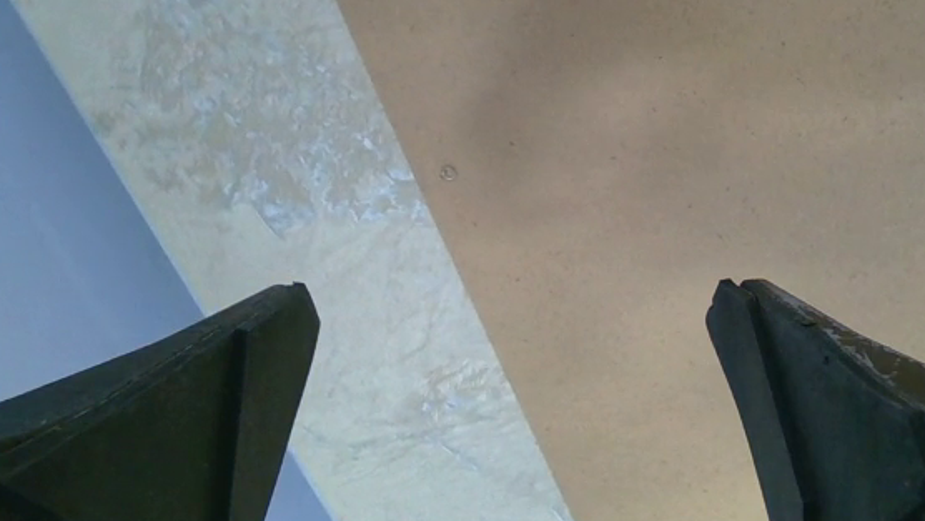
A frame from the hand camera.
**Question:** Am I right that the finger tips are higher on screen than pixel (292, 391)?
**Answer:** Yes.

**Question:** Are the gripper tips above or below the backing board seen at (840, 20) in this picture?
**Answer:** Below.

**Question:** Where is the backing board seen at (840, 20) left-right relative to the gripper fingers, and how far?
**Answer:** 8.1 cm to the right.

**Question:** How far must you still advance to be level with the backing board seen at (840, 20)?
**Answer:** 7.2 cm.

